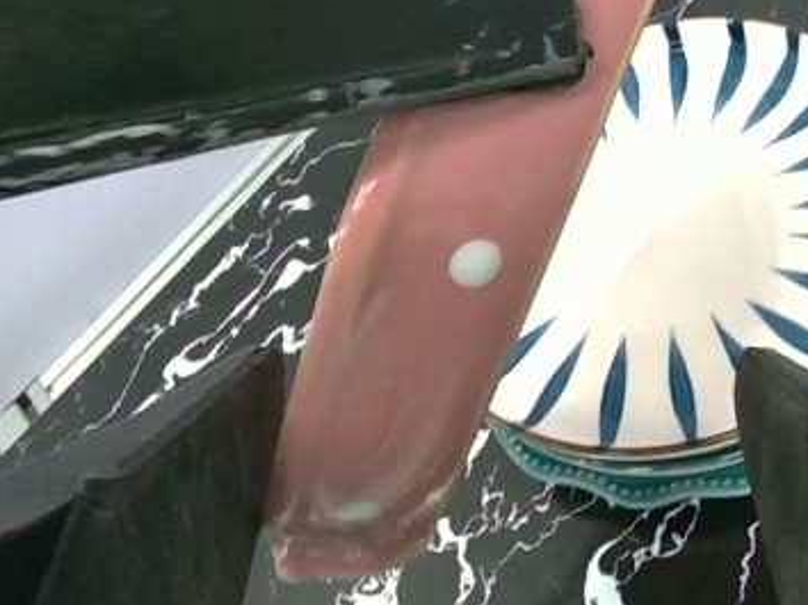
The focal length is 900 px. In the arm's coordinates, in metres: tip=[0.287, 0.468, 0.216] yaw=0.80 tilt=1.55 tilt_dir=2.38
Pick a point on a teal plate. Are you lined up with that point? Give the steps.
Teal plate: at (697, 476)
Spot straight below the gripper: (505, 372)
Gap right in the image ≈ 0.000 m
Gap up in the image ≈ 0.053 m, after correcting for the viewing angle (in raw pixels, the point is below the landing spot)
Image right, in the arm's axes = (cos(yaw), sin(yaw)) = (cos(0.80), sin(0.80)) = (0.697, 0.717)
Image up, in the arm's axes = (-sin(yaw), cos(yaw)) = (-0.717, 0.697)
Move = gap right × image right + gap up × image up = 0.000 × (0.697, 0.717) + 0.053 × (-0.717, 0.697) = (-0.038, 0.037) m
Target = tip + move = (0.287, 0.468) + (-0.038, 0.037) = (0.249, 0.505) m
Distance to move = √((-0.038)² + 0.037²) = 0.053 m
Lined up (within 0.02 m)? 0.053 ≥ 0.02, so no
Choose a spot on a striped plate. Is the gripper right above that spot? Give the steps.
Striped plate: at (752, 211)
Spot straight below the gripper: (505, 372)
Gap right in the image ≈ 0.036 m
Gap up in the image ≈ 0.147 m
Image right, in the arm's axes = (cos(yaw), sin(yaw)) = (cos(0.80), sin(0.80)) = (0.697, 0.717)
Image up, in the arm's axes = (-sin(yaw), cos(yaw)) = (-0.717, 0.697)
Move = gap right × image right + gap up × image up = 0.036 × (0.697, 0.717) + 0.147 × (-0.717, 0.697) = (-0.080, 0.128) m
Target = tip + move = (0.287, 0.468) + (-0.080, 0.128) = (0.207, 0.596) m
Distance to move = √((-0.080)² + 0.128²) = 0.151 m
Lined up (within 0.02 m)? 0.151 ≥ 0.02, so no
